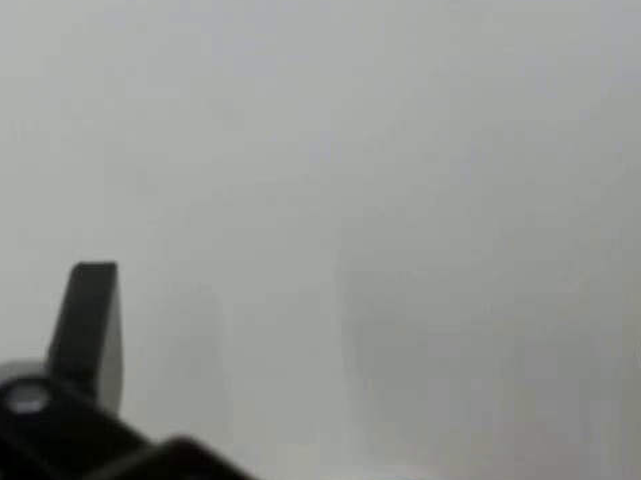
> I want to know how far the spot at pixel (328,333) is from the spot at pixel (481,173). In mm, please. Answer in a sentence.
The segment joining the spot at pixel (328,333) and the spot at pixel (481,173) has a length of 51mm.
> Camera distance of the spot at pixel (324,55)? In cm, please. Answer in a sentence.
In this image, the depth of the spot at pixel (324,55) is roughly 21.7cm.
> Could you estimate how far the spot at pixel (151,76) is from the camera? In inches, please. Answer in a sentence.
The depth of the spot at pixel (151,76) is 8.3in.
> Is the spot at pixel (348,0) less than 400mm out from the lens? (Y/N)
Y
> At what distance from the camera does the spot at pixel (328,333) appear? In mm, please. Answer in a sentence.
The distance from the camera to the spot at pixel (328,333) is 235mm.
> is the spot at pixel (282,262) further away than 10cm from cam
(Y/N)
Y
